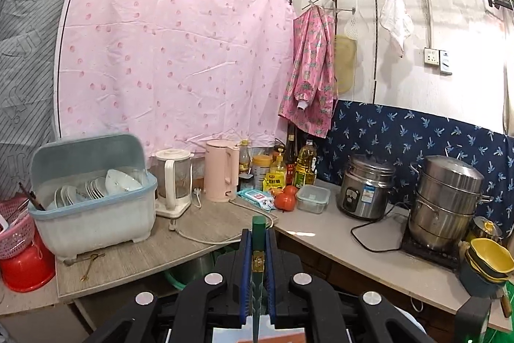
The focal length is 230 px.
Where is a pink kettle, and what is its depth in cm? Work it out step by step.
Location: (223, 173)
Opposite edges: (204, 170), (238, 171)
Size in pixels = √((238 − 204)² + (171 − 170)²) = 34 px
True size ≈ 14.6 cm
Depth = focal length × true size / size in pixels = 230 × 14.6 / 34 = 98.8 cm
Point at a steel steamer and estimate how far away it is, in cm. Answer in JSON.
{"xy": [445, 202], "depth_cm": 57.9}
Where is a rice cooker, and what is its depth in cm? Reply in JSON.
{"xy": [366, 187], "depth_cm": 89.1}
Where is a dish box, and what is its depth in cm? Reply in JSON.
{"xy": [92, 202], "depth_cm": 45.8}
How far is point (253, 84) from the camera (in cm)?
113.3
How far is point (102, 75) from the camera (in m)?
0.59
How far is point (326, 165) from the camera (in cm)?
140.6
